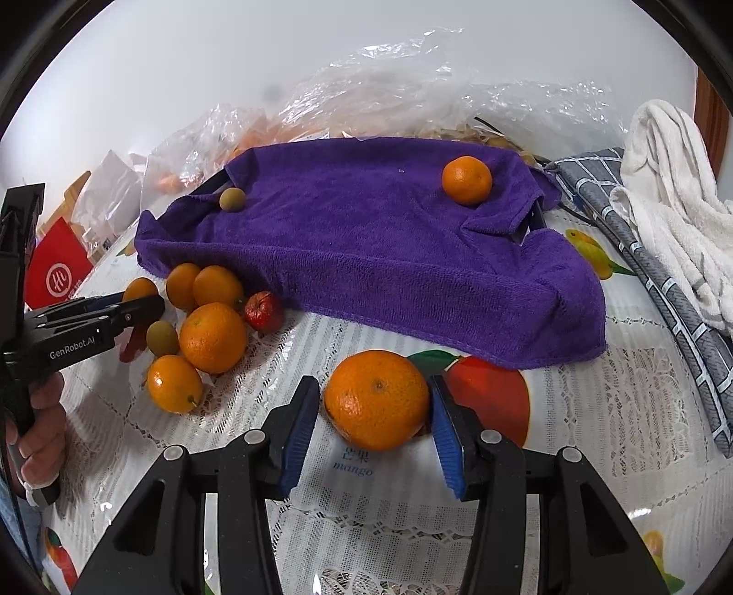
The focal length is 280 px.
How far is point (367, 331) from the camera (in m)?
0.150
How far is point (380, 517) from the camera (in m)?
0.091
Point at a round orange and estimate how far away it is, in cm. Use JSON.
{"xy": [376, 399], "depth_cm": 9.6}
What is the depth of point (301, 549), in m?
0.082
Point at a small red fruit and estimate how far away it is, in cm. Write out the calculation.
Location: (263, 311)
Opposite edges: (254, 293), (272, 332)
Span in the image = √((272 - 254)² + (332 - 293)²) = 43 px
Real span ≈ 2.4 cm
Distance from the camera = focal length · real span / span in the image = 280 · 2.4 / 43 = 15.6 cm
